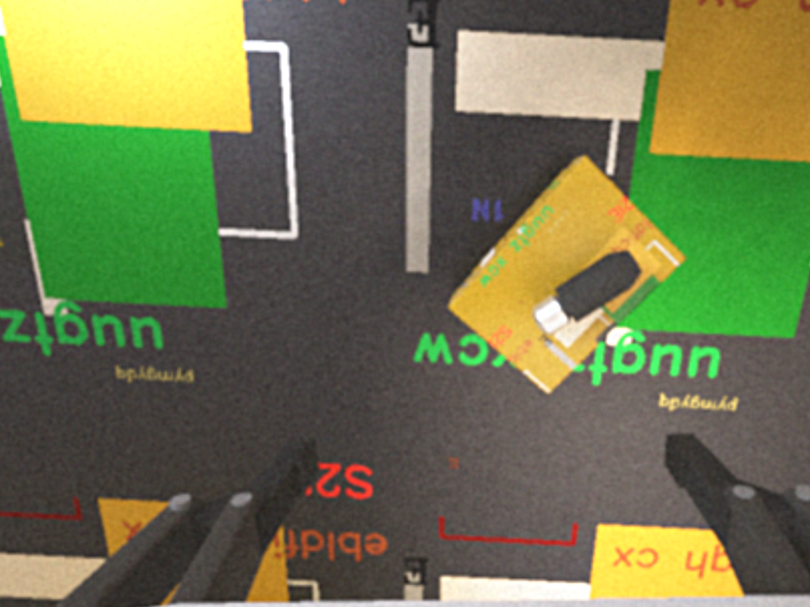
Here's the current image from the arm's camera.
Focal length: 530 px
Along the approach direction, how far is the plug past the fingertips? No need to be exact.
About 67 mm, forward only.

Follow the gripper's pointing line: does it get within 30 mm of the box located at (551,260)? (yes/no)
no

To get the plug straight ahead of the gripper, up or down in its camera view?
It has to go up to point at the plug.

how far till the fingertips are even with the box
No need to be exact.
85 mm.

